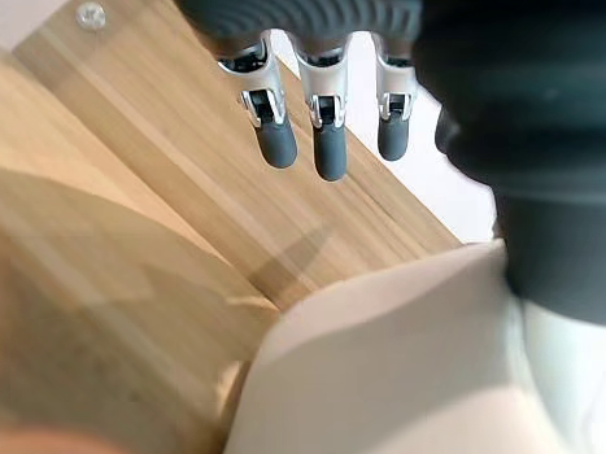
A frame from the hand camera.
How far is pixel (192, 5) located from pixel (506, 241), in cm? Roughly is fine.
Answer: Approximately 7cm
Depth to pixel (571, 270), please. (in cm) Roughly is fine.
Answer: Approximately 5cm
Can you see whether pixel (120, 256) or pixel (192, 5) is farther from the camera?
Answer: Pixel (120, 256)
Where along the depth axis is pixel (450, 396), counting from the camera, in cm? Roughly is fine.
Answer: Approximately 5cm
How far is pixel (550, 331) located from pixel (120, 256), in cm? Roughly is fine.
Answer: Approximately 9cm
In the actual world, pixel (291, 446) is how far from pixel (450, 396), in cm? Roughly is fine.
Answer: Approximately 3cm
